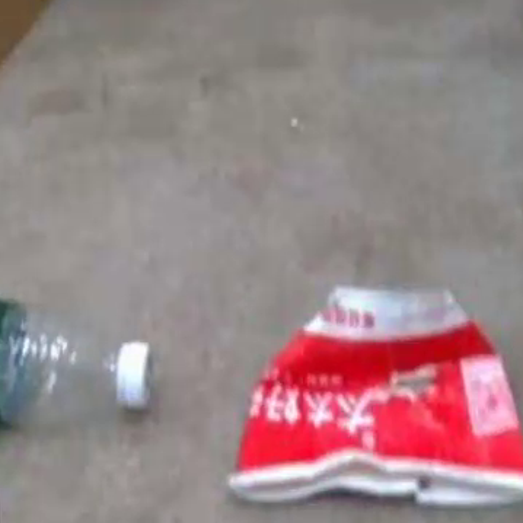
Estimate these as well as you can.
The object referred to as the red-white packet is roughly 14.7 centimetres long.
The distance from the camera to the red-white packet is 41.3 centimetres.
